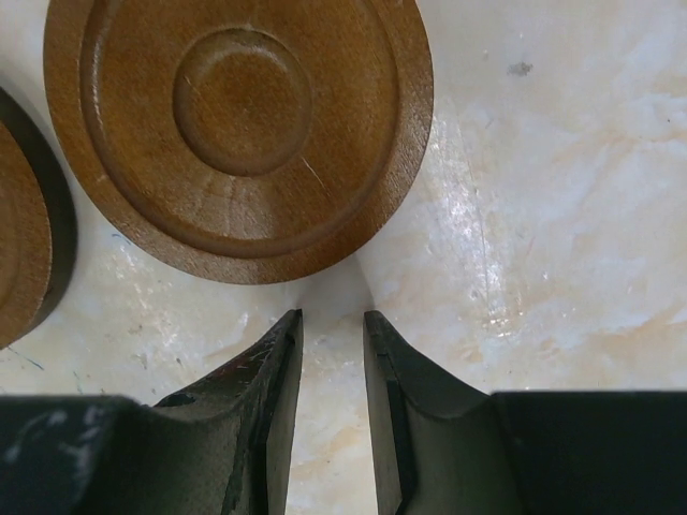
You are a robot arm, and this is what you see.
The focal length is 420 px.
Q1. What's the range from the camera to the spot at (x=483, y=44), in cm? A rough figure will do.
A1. 12

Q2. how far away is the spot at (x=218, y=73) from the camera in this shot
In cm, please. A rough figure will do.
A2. 12

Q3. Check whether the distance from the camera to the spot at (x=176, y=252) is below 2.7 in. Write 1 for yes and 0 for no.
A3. 0

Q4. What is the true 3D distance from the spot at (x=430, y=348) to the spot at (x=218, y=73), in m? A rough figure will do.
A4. 0.12

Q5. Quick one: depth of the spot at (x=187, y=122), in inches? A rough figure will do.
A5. 5

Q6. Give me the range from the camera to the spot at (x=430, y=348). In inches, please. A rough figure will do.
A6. 6

